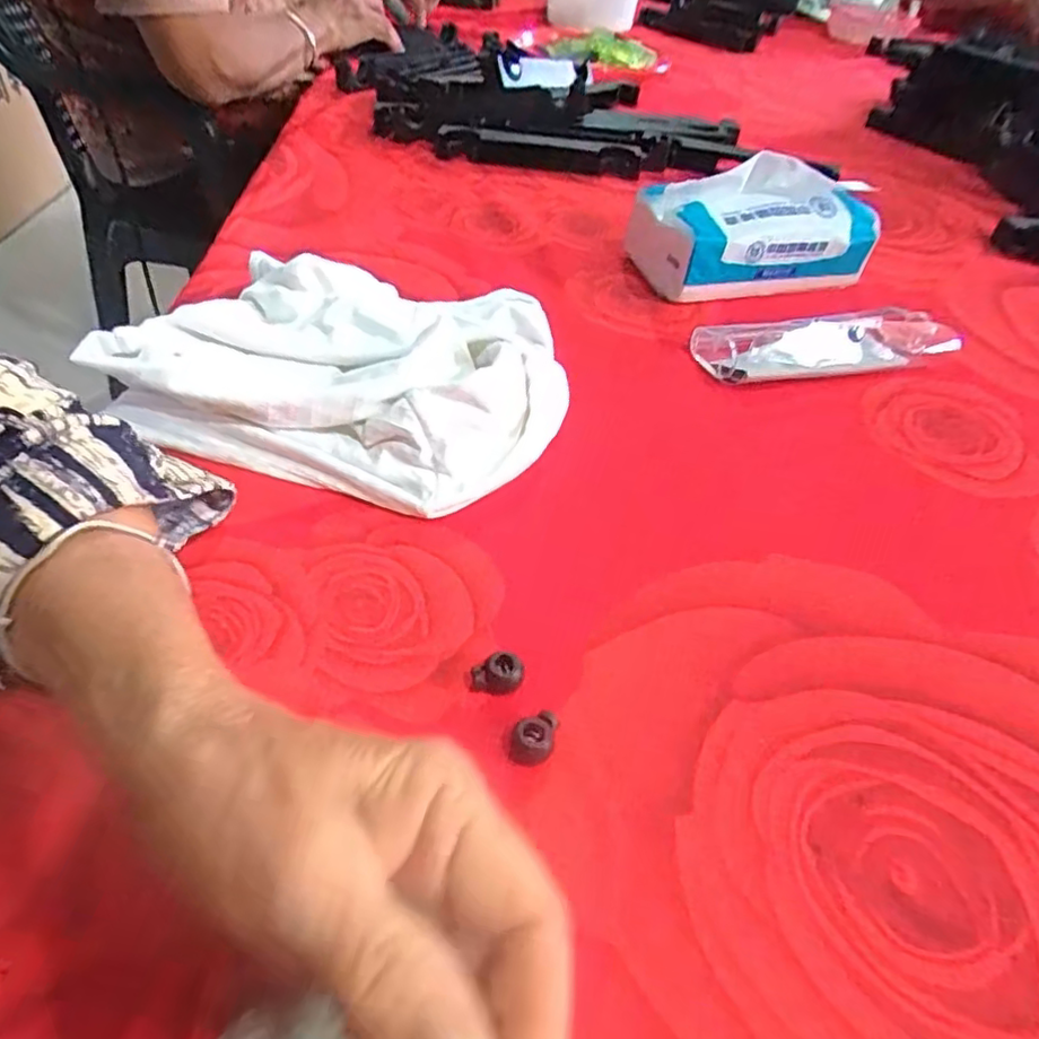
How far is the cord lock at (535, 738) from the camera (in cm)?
23.6
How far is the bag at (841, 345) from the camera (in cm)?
43.2
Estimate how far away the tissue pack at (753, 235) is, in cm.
49.8
